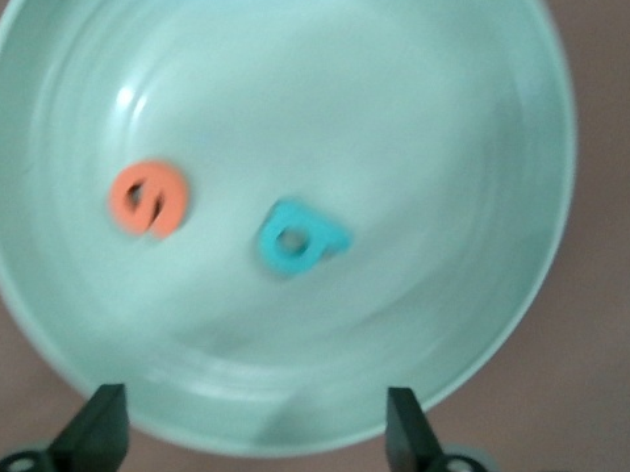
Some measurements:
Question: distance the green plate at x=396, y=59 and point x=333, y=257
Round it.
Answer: 8cm

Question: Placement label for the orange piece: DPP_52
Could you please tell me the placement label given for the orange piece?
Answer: The placement label given for the orange piece is DPP_52.

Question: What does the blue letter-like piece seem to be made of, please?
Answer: It seems to be made of foam or plastic.

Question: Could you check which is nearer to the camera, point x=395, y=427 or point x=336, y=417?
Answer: Point x=395, y=427

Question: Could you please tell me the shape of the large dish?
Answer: Round, like a circle

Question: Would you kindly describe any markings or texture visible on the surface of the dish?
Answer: It has faint circular rings and shiny highlights on a smooth, glossy surface.

